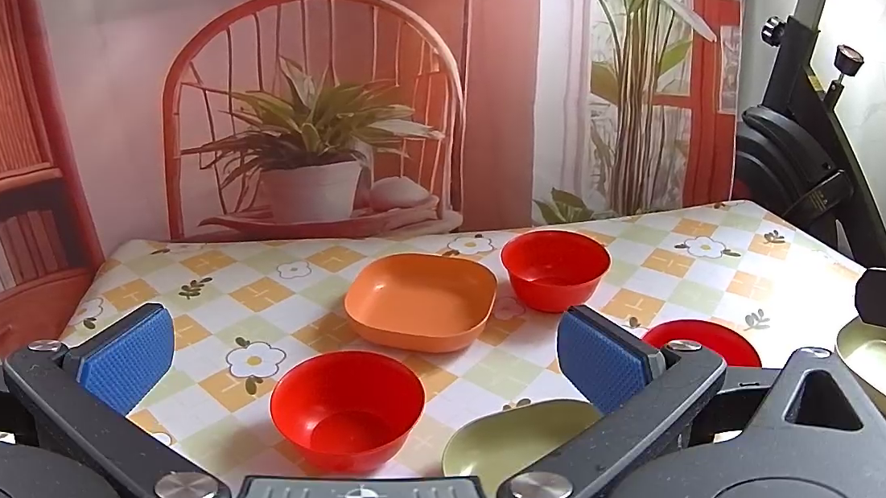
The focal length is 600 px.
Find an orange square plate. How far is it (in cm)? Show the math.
Location: (420, 299)
Endpoints: (345, 293), (492, 312)
Apparent span = sqrt((492 - 345)^2 + (312 - 293)^2) = 148 px
Actual span: about 15.1 cm
Distance from the camera = focal length * actual span / apparent span = 600 * 15.1 / 148 = 61.2 cm
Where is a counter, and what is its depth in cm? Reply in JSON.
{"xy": [639, 308], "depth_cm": 58.4}
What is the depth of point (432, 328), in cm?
59.0
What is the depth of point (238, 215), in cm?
85.6
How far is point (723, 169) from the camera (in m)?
0.92
